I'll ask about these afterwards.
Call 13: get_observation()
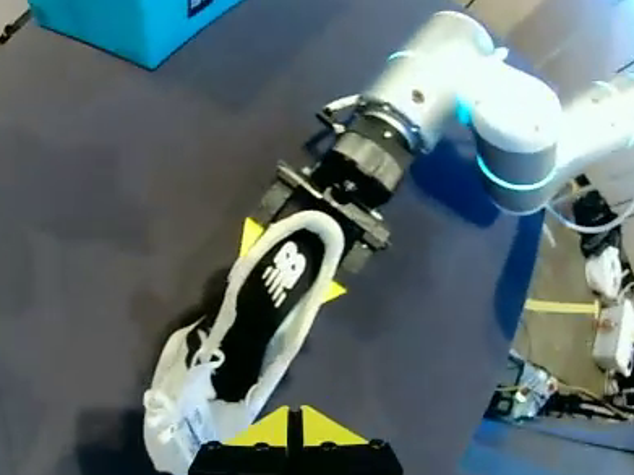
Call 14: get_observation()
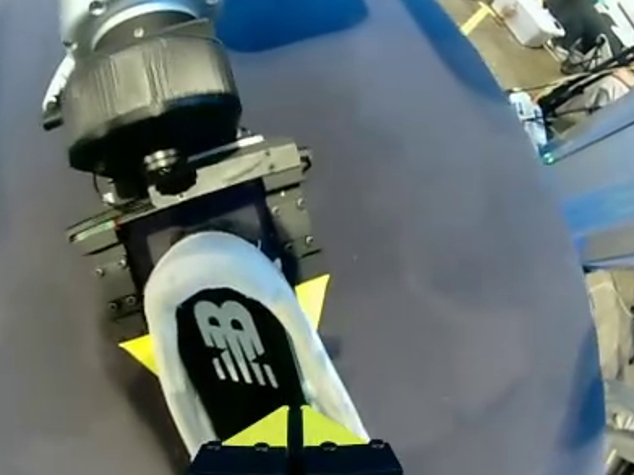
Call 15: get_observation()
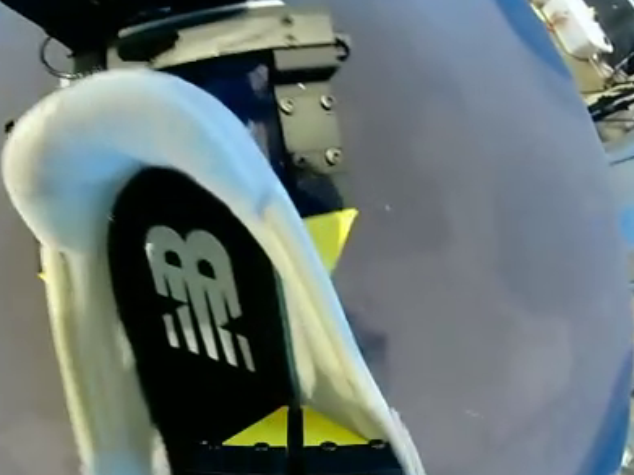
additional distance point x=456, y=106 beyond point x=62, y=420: 6.9 centimeters
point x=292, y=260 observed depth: 7.1 centimeters
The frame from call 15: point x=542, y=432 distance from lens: 18.4 centimeters
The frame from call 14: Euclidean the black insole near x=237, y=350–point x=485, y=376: 20.6 centimeters
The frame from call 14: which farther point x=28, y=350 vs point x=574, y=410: Point x=574, y=410
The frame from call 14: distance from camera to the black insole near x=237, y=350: 17.4 centimeters
